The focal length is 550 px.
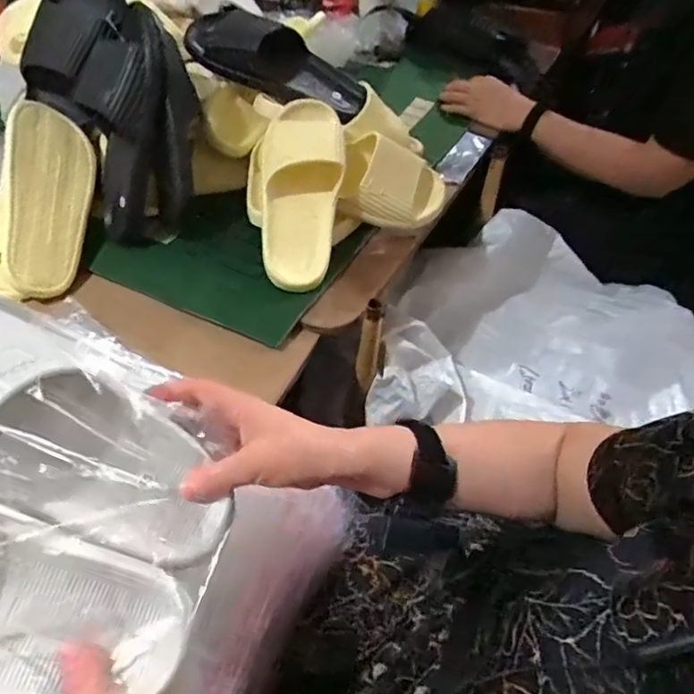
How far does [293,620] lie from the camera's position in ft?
1.697

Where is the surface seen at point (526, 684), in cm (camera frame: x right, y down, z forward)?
(8.8, 16.5, 26.8)

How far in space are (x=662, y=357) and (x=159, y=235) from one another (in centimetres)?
85.7

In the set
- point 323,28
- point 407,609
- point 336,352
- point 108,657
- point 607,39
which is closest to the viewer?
point 108,657

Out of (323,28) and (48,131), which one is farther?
(323,28)

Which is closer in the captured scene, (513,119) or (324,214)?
(324,214)

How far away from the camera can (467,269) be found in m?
0.965

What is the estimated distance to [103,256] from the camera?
0.743 meters

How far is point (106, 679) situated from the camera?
32.0 centimetres

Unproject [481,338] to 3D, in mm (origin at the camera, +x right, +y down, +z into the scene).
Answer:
(240, -15, 977)

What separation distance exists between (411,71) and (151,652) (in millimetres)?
1283

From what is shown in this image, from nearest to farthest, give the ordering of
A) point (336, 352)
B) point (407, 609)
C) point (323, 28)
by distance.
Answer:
point (407, 609), point (336, 352), point (323, 28)

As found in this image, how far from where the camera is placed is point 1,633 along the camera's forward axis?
317 mm

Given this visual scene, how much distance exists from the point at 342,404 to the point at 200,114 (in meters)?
0.459

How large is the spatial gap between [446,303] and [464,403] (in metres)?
0.264

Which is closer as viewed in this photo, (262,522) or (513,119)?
(262,522)

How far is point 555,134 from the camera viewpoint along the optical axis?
959 millimetres

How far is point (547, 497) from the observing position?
0.456m

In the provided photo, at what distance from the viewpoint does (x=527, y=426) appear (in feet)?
1.565

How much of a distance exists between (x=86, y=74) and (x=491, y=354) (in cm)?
73.4

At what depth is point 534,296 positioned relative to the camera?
1.007 m

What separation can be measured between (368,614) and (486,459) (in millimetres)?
193

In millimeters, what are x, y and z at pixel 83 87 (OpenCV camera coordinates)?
(-323, -319, 672)
